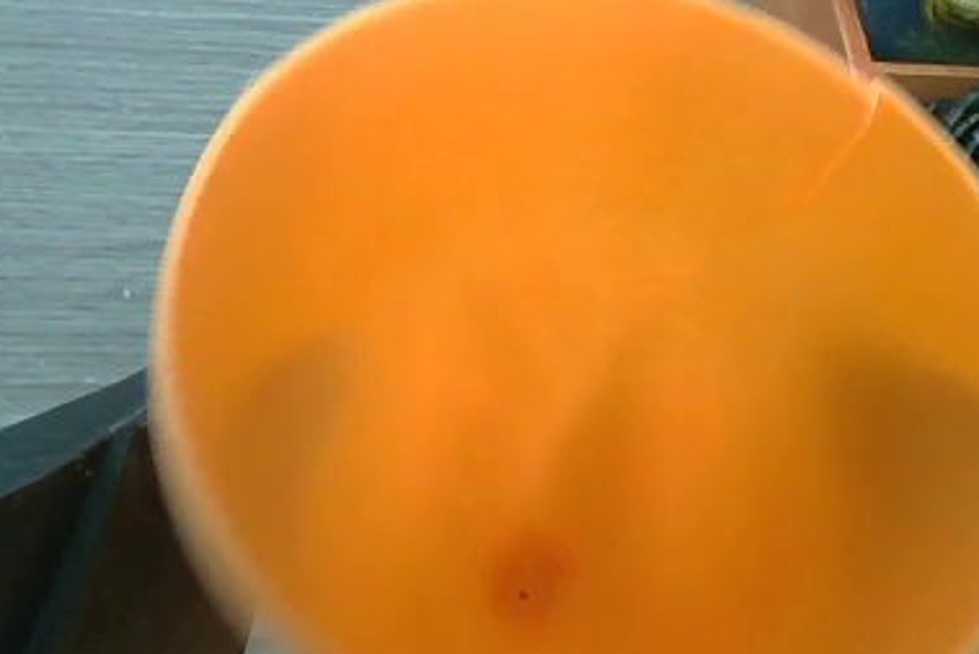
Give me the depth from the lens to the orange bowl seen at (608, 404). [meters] 0.140 m
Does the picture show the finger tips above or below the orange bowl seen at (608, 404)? above
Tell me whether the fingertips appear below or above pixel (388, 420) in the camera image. above
